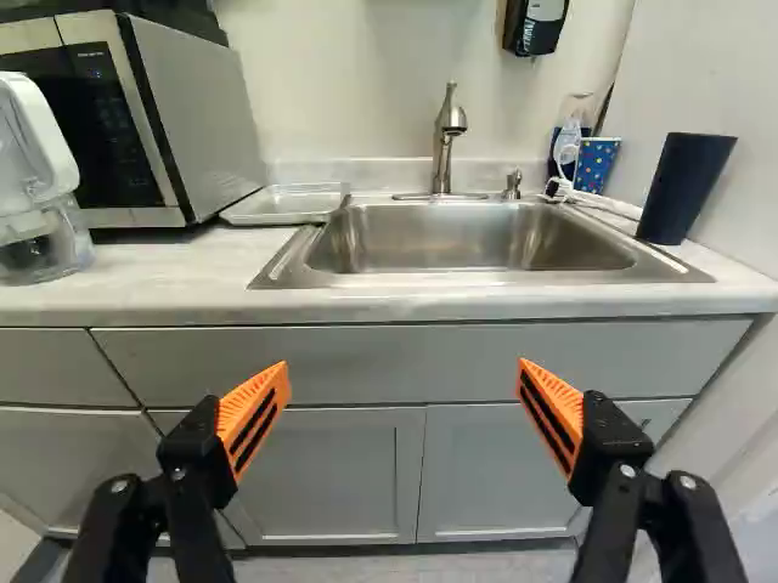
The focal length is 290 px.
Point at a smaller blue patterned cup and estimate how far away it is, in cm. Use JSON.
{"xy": [596, 164], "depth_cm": 68.8}
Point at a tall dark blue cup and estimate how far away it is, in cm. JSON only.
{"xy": [683, 187], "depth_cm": 44.0}
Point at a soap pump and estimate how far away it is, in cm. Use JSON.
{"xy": [513, 185], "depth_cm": 76.8}
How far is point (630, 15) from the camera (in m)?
0.666
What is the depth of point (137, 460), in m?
0.528
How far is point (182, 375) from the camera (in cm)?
41.5
